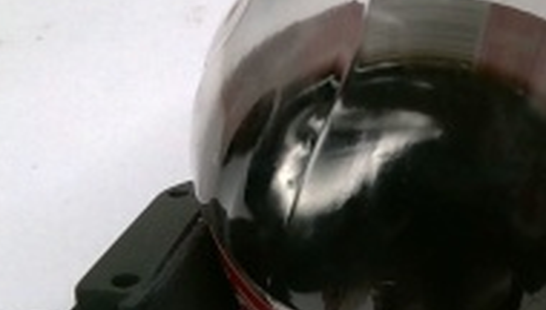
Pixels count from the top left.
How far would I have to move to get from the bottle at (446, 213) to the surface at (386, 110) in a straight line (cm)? The distance is about 1 centimeter.
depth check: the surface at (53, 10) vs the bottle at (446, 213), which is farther I think the surface at (53, 10).
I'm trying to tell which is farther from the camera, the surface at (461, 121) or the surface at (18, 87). The surface at (18, 87) sits farther back.
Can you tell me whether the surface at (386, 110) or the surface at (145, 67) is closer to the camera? The surface at (386, 110) is nearer.
